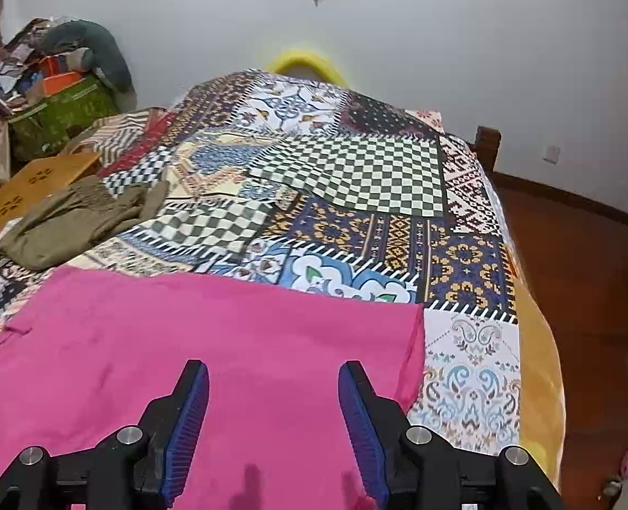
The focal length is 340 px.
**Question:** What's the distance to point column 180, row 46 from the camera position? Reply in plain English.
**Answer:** The camera is separated from point column 180, row 46 by 1326 millimetres.

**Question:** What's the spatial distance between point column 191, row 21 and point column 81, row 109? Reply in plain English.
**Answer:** The Euclidean distance from point column 191, row 21 to point column 81, row 109 measures 671 millimetres.

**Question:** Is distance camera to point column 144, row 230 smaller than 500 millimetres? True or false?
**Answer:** true

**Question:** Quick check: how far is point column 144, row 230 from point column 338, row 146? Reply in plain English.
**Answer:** Going straight from point column 144, row 230 to point column 338, row 146 covers 347 millimetres.

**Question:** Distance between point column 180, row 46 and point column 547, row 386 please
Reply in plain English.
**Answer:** The straight-line distance between point column 180, row 46 and point column 547, row 386 is 1766 millimetres.

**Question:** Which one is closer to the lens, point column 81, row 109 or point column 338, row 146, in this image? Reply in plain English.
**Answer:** The nearer to the camera, of point column 81, row 109 and point column 338, row 146, is point column 338, row 146.

